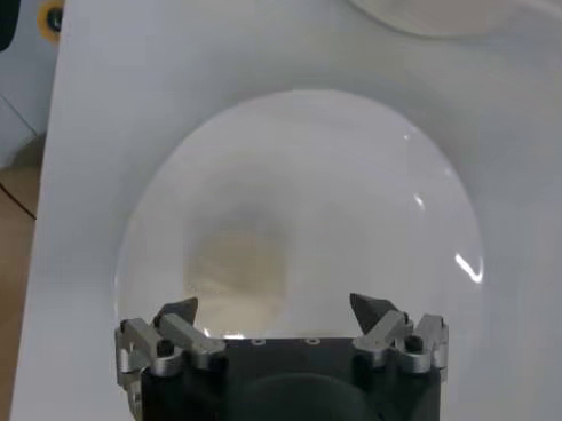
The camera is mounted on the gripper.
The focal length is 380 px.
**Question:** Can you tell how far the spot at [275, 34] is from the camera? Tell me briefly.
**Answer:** Roughly 310 mm from the viewpoint.

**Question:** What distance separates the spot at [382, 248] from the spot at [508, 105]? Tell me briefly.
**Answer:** About 196 mm, straight-line.

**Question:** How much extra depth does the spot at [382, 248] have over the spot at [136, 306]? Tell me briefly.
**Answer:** I'd say 71 mm.

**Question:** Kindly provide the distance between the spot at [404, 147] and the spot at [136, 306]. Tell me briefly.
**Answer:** I get 247 mm.

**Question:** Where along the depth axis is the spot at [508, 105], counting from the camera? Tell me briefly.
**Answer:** It's 380 mm away.

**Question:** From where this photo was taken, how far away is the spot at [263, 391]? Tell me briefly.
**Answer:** 131 mm or so.

